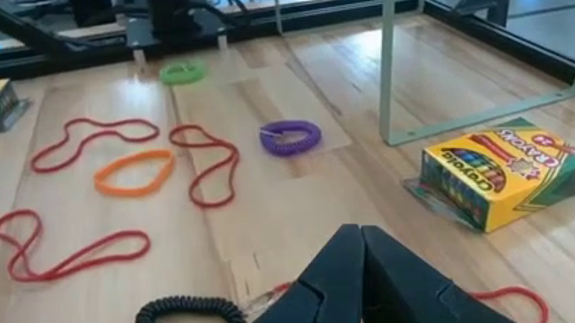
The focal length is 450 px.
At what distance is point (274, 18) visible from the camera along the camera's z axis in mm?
649

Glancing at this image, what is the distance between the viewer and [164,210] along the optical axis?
1.119 ft

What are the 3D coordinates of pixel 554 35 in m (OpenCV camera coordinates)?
(1.728, -0.815, 2.802)

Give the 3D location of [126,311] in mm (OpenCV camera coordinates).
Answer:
(-92, 86, 267)

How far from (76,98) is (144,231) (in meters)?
0.262

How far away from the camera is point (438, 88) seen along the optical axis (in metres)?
0.468

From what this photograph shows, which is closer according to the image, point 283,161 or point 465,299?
point 465,299

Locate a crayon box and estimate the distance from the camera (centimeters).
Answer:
[505, 172], 29.7 centimeters

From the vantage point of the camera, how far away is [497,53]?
1.750 ft

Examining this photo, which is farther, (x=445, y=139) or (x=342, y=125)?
(x=342, y=125)

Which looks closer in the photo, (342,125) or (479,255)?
(479,255)

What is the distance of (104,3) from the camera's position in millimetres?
975

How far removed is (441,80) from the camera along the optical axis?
19.02 inches

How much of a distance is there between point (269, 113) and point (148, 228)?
6.95 inches

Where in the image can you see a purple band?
(288, 136)

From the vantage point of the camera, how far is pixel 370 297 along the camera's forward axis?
0.281 feet

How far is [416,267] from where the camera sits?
0.079m

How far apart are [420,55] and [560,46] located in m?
2.641

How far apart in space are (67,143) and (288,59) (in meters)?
0.265
